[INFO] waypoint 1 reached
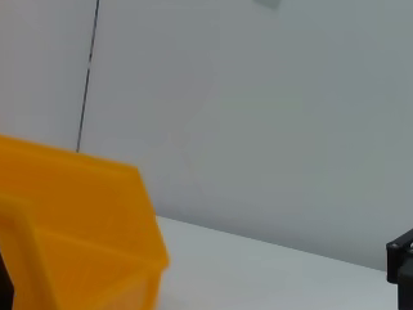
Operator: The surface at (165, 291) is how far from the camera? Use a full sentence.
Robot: The estimated depth of the surface at (165, 291) from the camera is 662 millimetres.
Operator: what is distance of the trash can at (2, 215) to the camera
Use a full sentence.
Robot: The distance between the lens and the trash can at (2, 215) is 428 millimetres.
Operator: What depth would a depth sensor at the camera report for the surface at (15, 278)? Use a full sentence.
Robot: Seen from the camera, the surface at (15, 278) lies at a depth of 432 millimetres.
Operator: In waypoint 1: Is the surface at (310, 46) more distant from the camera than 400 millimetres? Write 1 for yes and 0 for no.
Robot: 1
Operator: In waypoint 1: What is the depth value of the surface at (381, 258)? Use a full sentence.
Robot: The surface at (381, 258) lies at roughly 853 millimetres from the camera.
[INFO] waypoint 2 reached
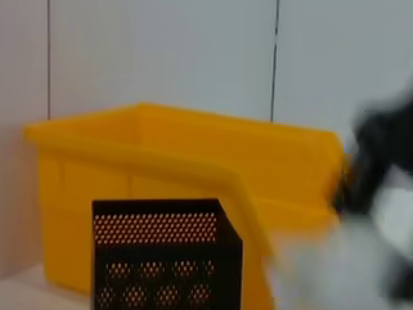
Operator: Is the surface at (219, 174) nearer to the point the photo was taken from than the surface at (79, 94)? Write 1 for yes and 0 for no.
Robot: 1
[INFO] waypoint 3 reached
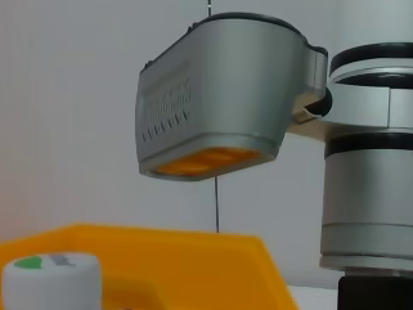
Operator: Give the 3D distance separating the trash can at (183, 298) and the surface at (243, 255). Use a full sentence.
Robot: The distance separating the trash can at (183, 298) and the surface at (243, 255) is roughly 67 millimetres.
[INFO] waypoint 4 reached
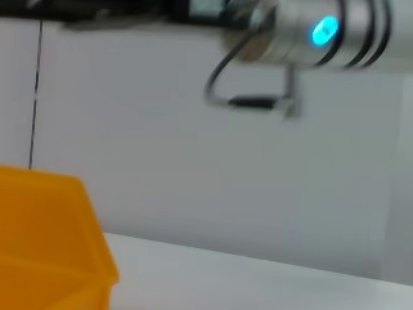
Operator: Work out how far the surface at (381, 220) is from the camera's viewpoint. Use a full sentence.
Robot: Relative to the camera, the surface at (381, 220) sits at a depth of 816 millimetres.
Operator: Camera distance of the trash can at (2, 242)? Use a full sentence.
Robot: In this image, the depth of the trash can at (2, 242) is roughly 530 millimetres.
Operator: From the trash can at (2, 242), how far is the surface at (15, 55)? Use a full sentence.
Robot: The real-world distance between the trash can at (2, 242) and the surface at (15, 55) is approximately 383 millimetres.
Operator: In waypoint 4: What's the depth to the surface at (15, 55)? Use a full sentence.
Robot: The distance from the camera to the surface at (15, 55) is 866 millimetres.
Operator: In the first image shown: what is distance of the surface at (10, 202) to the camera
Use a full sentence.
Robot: Measured from the camera, the surface at (10, 202) is 424 millimetres away.
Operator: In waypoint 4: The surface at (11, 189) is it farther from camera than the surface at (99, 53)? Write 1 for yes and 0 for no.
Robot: 0
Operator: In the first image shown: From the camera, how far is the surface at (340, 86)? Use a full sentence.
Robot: The surface at (340, 86) appears at a camera distance of 841 millimetres.
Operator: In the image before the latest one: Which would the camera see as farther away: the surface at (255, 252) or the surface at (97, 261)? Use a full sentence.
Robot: Of the surface at (255, 252) and the surface at (97, 261), the one farther from the camera is the surface at (255, 252).
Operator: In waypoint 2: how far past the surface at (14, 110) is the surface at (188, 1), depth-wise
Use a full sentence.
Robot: The difference in camera distance, the surface at (188, 1) minus the surface at (14, 110), is 190 millimetres.
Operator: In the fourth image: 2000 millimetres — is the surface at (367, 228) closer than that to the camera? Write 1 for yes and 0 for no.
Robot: 1
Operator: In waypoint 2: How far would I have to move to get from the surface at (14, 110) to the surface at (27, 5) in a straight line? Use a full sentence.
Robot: The distance separating the surface at (14, 110) and the surface at (27, 5) is roughly 78 millimetres.
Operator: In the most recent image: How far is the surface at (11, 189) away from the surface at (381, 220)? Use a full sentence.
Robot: distance from the surface at (11, 189) to the surface at (381, 220) is roughly 429 millimetres
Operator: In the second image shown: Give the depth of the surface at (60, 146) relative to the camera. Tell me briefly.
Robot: The surface at (60, 146) sits 548 millimetres from the camera.
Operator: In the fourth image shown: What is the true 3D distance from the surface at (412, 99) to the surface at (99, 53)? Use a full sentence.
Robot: Between the surface at (412, 99) and the surface at (99, 53), the distance is 1756 millimetres.
